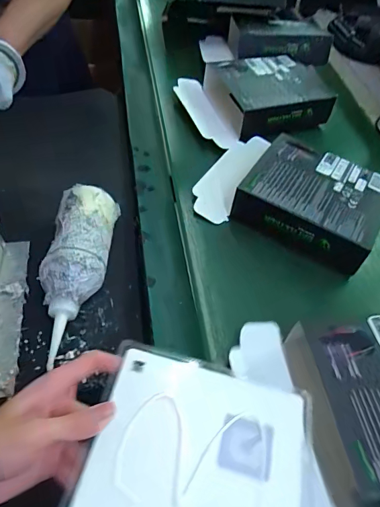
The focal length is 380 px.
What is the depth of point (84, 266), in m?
0.411
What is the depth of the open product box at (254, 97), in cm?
68.6
